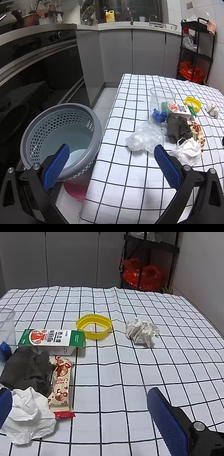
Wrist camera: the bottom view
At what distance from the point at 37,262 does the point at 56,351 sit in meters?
0.997

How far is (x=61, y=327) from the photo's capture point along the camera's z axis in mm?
369

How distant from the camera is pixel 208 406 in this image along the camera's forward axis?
0.820 ft

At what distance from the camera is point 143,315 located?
0.460 meters

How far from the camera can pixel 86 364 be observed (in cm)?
29.5

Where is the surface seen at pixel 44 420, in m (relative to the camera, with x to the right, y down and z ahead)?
(-0.078, 0.094, 0.176)

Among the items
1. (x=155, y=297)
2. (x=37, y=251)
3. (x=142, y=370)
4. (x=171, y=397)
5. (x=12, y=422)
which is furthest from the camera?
(x=37, y=251)

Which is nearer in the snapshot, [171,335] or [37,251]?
[171,335]

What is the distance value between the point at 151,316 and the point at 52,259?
0.899 meters

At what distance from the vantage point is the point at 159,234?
0.877 meters

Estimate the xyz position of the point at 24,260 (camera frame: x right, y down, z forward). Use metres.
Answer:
(-0.588, -0.601, 0.952)

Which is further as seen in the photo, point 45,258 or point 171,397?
point 45,258

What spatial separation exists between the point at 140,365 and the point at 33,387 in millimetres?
193

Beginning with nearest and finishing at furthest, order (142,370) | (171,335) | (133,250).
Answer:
(142,370) → (171,335) → (133,250)

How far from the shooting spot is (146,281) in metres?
0.839

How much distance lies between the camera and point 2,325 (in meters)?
0.210

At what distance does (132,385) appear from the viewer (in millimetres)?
270

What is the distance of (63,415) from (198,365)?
0.287 m

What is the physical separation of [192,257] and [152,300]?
1.202ft

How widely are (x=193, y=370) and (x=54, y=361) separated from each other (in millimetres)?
273

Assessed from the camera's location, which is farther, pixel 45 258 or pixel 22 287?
pixel 22 287

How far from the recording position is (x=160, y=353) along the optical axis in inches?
13.56

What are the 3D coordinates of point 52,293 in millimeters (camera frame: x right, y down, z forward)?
(-188, -166, 504)
